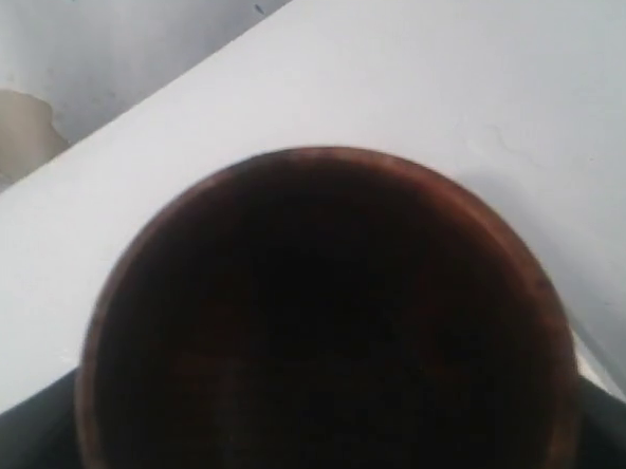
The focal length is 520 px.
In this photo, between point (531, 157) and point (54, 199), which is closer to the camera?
point (531, 157)

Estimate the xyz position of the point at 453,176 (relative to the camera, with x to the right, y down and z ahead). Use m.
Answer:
(0.109, -0.045, 0.402)

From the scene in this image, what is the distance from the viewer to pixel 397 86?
1.495ft

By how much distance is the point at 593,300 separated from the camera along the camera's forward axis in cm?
32.7

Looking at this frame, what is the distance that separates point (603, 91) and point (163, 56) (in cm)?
45.3

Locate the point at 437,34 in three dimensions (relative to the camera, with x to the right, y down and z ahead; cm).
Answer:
(11.2, -18.0, 46.4)

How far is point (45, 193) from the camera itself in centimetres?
55.1

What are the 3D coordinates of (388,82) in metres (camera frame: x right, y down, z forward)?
(0.067, -0.135, 0.460)

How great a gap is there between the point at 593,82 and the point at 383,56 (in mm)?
175

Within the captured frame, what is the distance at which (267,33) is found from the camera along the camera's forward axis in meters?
0.54

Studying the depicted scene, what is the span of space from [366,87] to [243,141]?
124 millimetres

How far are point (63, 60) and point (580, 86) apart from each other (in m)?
0.50

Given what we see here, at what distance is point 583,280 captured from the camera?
0.34 m

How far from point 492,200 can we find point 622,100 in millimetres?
118

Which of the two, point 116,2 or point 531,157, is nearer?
point 531,157

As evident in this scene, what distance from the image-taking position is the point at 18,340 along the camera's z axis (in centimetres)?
47.8

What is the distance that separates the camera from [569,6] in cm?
42.8

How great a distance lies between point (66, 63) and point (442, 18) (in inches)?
15.37

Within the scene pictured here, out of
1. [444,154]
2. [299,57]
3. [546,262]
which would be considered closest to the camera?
[546,262]

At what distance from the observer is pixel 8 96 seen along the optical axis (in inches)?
22.00

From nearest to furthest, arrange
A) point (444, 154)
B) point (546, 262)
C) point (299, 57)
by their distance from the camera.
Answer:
point (546, 262) → point (444, 154) → point (299, 57)

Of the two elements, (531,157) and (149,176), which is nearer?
(531,157)

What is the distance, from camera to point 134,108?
561 millimetres
